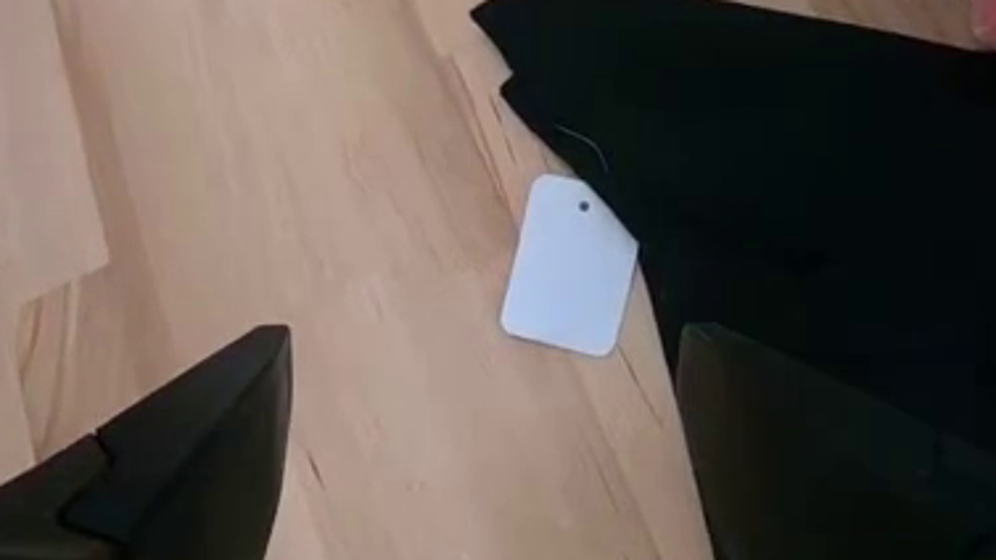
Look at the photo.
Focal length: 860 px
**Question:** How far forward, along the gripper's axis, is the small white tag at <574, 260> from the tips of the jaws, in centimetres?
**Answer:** 14.6 centimetres more.

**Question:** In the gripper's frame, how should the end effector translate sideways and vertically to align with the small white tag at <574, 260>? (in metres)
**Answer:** Go 0.037 metres to the right and 0.050 metres down.

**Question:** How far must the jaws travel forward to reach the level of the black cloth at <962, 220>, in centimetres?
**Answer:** 12.0 centimetres more.

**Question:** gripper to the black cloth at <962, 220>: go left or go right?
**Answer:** I'm going with right.

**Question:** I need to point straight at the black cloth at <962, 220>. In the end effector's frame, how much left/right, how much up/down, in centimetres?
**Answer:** The alignment correction needed for the black cloth at <962, 220> in gripper coordinates is 13.6 centimetres to the right and 2.7 centimetres down.

